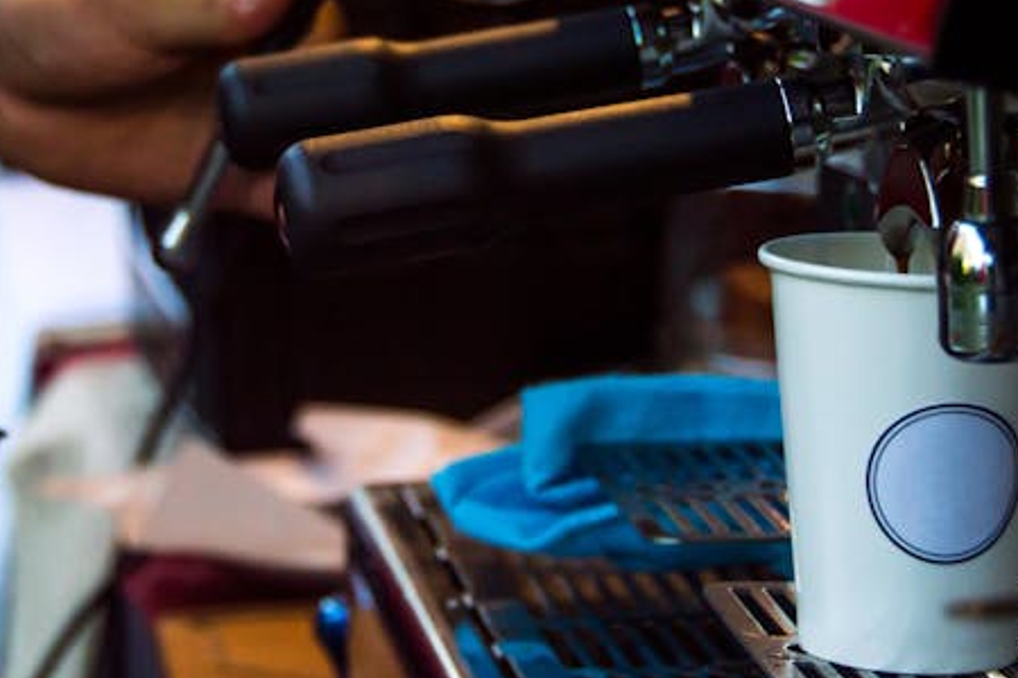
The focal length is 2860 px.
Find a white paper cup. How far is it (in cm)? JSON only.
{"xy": [908, 459], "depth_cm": 64.9}
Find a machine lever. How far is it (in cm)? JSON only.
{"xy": [521, 172], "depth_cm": 60.1}
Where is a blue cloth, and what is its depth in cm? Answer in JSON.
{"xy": [636, 414], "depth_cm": 81.7}
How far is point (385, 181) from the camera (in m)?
0.595
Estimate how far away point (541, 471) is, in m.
0.798
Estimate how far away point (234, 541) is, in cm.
103.7
